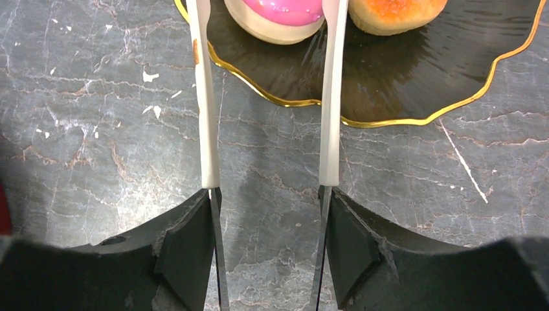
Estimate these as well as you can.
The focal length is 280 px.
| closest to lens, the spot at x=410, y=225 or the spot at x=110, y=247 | the spot at x=110, y=247 |
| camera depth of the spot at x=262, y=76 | 163 millimetres |
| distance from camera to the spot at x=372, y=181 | 196 millimetres |
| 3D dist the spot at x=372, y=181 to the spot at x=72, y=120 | 208 millimetres |
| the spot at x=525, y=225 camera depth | 200 millimetres |
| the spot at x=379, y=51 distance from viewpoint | 194 millimetres |
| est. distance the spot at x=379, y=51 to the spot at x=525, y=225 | 164 millimetres |
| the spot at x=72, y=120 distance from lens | 185 millimetres |
